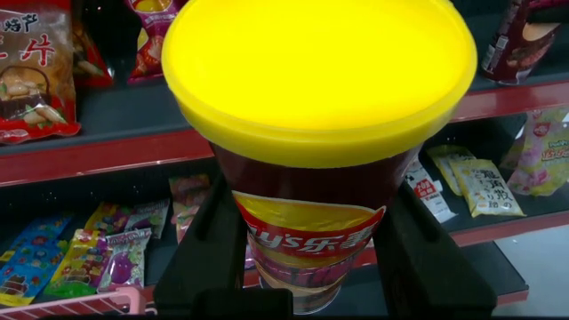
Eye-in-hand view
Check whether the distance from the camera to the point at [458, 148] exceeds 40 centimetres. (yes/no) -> yes
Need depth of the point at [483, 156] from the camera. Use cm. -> 86.7
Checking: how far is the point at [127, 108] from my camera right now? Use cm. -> 41.9
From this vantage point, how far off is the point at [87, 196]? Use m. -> 0.807
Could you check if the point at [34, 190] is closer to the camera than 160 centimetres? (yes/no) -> yes
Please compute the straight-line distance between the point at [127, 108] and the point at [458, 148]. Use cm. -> 91.0
